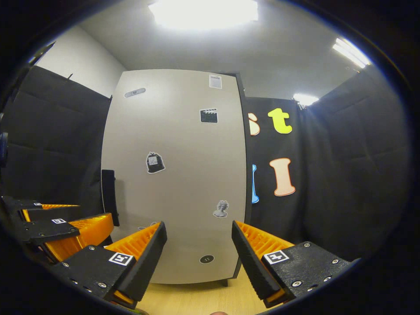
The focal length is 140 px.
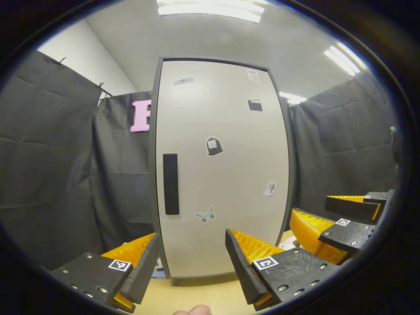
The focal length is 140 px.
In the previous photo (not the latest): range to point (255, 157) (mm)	894
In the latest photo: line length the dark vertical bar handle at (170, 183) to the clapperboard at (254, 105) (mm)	348
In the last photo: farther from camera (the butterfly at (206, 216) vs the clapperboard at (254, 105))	clapperboard
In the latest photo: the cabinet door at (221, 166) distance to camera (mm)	351
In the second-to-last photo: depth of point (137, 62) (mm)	1377
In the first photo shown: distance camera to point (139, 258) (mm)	66
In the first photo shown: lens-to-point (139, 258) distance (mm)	66
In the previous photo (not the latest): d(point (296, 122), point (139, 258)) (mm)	1271
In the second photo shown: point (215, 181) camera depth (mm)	345
